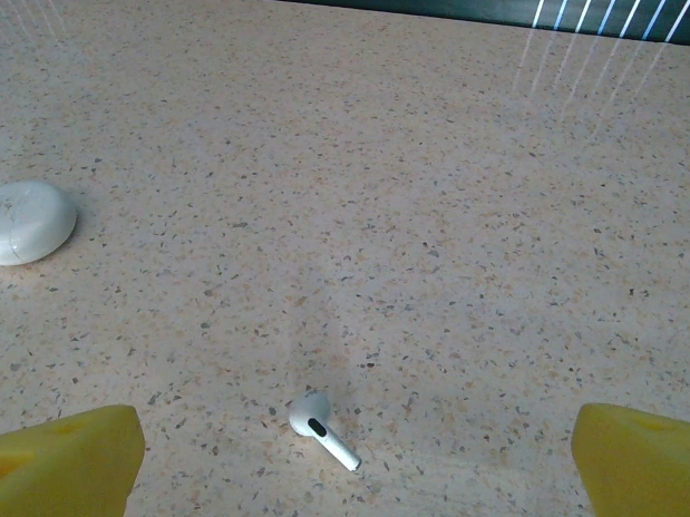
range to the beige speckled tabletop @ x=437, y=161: 265 mm.
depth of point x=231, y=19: 389 mm.
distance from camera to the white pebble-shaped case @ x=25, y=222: 205 mm.
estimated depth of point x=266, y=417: 167 mm.
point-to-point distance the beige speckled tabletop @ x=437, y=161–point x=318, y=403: 168 mm.
